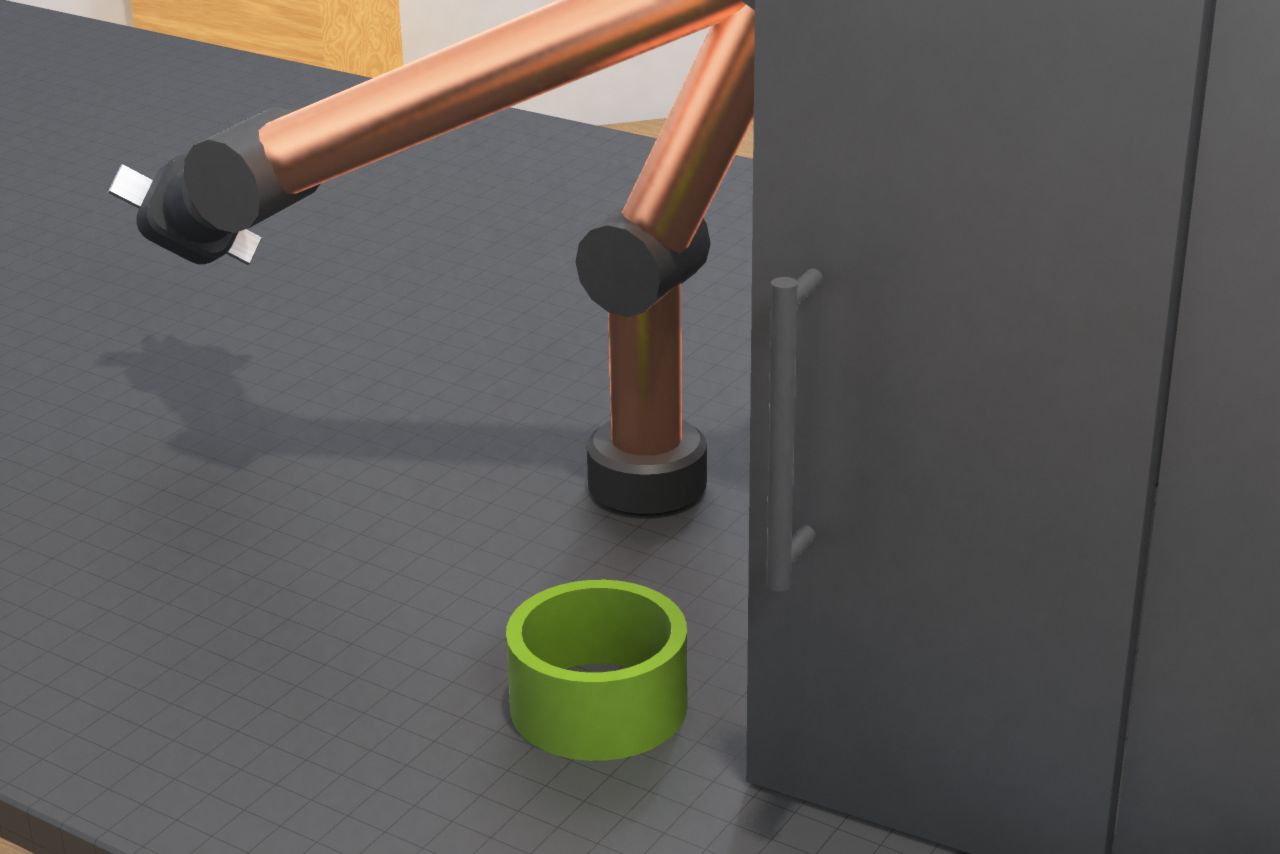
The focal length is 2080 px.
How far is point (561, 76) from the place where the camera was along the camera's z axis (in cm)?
110.8

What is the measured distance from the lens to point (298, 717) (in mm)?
1072

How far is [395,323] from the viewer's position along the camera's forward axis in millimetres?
1481

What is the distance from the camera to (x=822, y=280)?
869 mm

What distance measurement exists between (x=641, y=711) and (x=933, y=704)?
0.527 ft

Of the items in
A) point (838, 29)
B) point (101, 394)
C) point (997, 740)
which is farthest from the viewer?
point (101, 394)

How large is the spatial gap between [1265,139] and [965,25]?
11.9 centimetres

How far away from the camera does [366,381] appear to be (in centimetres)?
140.3

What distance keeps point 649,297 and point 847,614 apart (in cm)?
29.2

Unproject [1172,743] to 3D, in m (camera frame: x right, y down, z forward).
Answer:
(0.230, 0.137, 0.899)

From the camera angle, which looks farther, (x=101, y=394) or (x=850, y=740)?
(x=101, y=394)

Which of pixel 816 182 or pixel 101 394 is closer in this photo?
pixel 816 182

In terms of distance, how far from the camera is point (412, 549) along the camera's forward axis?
1.214m

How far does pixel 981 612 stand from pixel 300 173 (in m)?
0.484

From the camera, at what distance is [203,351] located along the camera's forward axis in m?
1.446

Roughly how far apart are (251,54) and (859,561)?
1.259 meters

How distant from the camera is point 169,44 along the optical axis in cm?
204.3

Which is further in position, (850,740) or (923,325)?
(850,740)

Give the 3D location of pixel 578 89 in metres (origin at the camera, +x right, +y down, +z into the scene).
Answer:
(-0.125, -0.687, 4.230)

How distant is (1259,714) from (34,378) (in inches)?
34.46

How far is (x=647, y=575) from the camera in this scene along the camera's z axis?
1.185 meters

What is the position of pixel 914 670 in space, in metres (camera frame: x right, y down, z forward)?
(0.124, 0.110, 0.936)

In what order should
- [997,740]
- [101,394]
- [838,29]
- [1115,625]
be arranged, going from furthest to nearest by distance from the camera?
[101,394]
[997,740]
[1115,625]
[838,29]
